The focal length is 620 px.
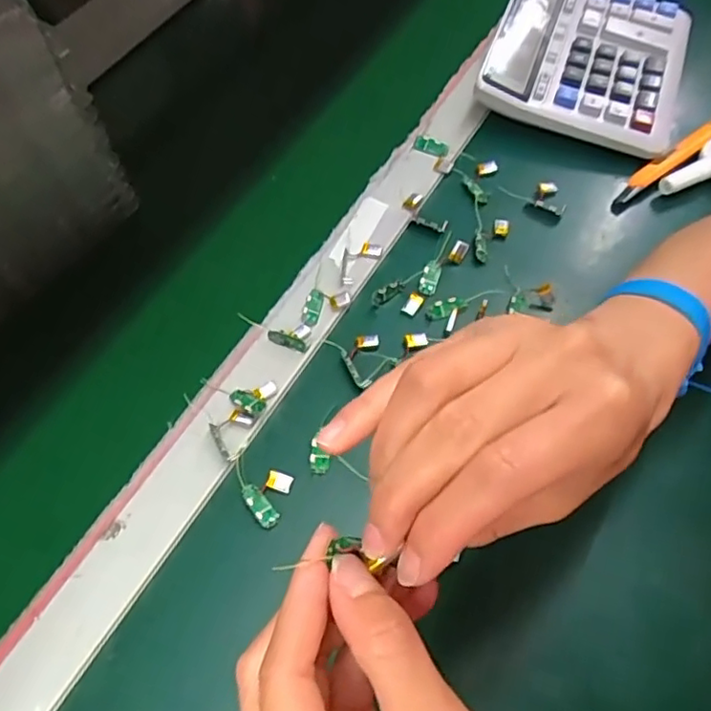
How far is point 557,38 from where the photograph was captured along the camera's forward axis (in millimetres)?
512

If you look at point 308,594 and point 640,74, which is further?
point 640,74

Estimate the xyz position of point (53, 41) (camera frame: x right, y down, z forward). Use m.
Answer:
(-0.182, -0.190, 0.373)

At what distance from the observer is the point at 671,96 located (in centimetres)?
48.9

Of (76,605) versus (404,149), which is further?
(404,149)

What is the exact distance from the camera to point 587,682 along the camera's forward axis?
1.045 feet

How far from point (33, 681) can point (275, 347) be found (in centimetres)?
23.1

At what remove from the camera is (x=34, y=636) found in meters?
0.33

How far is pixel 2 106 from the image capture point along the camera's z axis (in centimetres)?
36.7

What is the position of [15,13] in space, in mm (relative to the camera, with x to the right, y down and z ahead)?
(-194, -195, 351)

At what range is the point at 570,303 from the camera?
0.43 meters

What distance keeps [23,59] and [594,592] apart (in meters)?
0.45

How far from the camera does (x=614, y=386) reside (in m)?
0.18

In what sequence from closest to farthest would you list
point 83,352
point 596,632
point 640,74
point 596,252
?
point 596,632 < point 596,252 < point 640,74 < point 83,352

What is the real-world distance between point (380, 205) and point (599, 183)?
0.566 feet

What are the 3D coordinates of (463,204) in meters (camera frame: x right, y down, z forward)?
(0.082, -0.114, 0.464)

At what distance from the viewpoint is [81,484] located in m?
0.64

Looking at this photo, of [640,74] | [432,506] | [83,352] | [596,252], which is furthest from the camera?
[83,352]

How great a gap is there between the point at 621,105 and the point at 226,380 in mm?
365

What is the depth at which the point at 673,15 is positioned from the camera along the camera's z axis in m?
0.53

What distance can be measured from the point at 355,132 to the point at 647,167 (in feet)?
3.56

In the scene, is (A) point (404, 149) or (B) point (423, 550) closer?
(B) point (423, 550)

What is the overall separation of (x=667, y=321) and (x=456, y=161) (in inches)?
10.31
